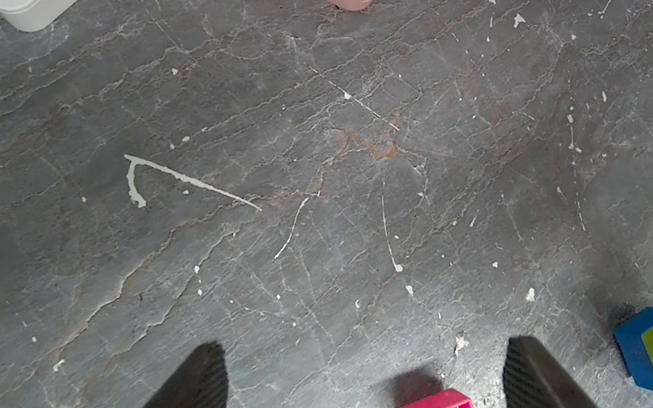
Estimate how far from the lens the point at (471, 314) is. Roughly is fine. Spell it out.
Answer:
ten inches
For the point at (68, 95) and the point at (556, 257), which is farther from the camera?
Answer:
the point at (556, 257)
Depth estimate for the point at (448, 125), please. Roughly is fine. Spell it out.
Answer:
ten inches
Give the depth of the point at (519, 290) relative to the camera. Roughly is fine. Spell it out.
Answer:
ten inches
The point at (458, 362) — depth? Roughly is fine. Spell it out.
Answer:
ten inches
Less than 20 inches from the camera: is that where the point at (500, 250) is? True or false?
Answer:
true
